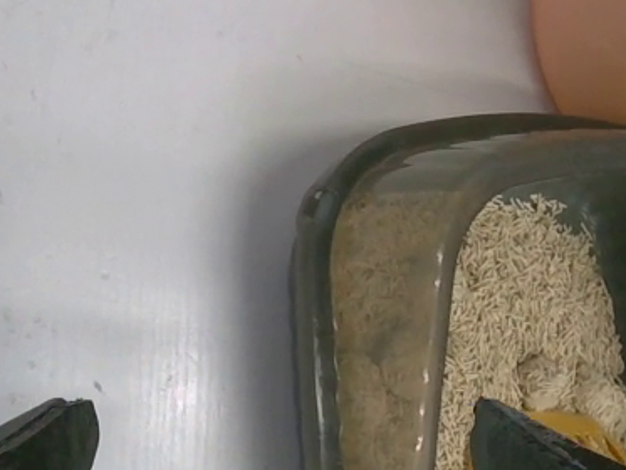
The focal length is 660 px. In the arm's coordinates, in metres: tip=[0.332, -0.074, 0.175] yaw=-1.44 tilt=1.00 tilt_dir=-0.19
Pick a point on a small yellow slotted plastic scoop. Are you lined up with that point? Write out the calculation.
Small yellow slotted plastic scoop: at (586, 427)
Going straight down, the gripper lands at: (127, 388)
Error right in the picture ≈ 0.243 m
Error up in the picture ≈ -0.023 m
Picture right, in the arm's axes = (cos(yaw), sin(yaw)) = (cos(-1.44), sin(-1.44)) = (0.130, -0.991)
Picture up, in the arm's axes = (-sin(yaw), cos(yaw)) = (0.991, 0.130)
Move = error right * picture right + error up * picture up = 0.243 * (0.130, -0.991) + (-0.023) * (0.991, 0.130) = (0.009, -0.244) m
Target = tip + move = (0.332, -0.074) + (0.009, -0.244) = (0.341, -0.318) m
Length of the move = sqrt(0.009^2 + (-0.244)^2) = 0.244 m
Lined up (within 0.02 m)? 0.244 >= 0.02, so no
